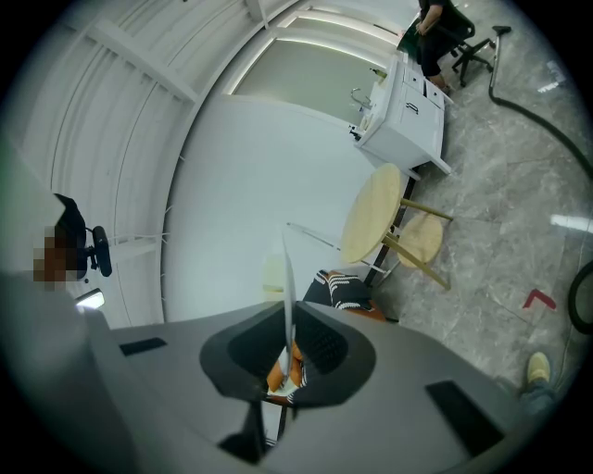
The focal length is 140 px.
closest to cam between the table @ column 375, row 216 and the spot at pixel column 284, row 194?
The table @ column 375, row 216.
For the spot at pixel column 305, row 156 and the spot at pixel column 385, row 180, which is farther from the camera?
The spot at pixel column 305, row 156.
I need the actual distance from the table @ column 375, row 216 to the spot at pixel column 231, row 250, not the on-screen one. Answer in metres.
1.38 metres.
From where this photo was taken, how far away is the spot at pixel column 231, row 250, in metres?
1.42 metres.
